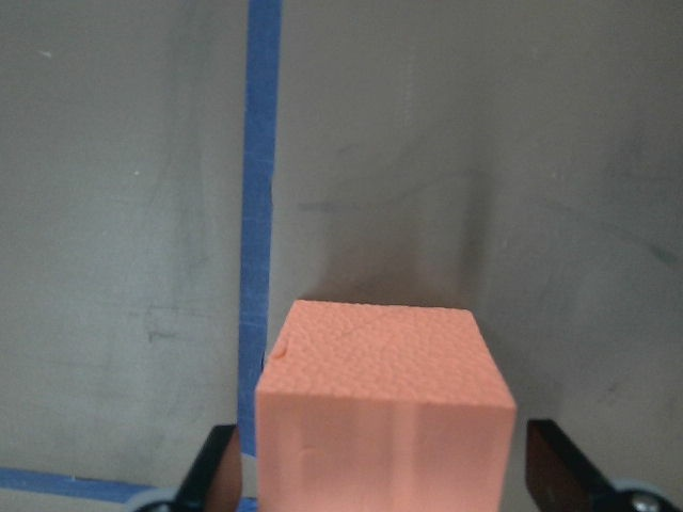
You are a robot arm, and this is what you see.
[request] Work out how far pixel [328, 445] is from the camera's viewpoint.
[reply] 11.4 cm.
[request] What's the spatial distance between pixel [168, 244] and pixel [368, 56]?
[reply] 9.0 cm.
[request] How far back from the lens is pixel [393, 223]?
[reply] 16.0 cm.
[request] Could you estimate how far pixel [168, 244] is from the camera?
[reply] 16.7 cm.
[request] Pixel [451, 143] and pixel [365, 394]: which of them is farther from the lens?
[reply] Pixel [451, 143].
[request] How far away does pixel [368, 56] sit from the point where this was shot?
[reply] 14.7 cm.
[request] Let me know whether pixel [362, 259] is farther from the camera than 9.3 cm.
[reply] Yes.
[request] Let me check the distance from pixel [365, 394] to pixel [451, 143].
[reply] 8.2 cm.
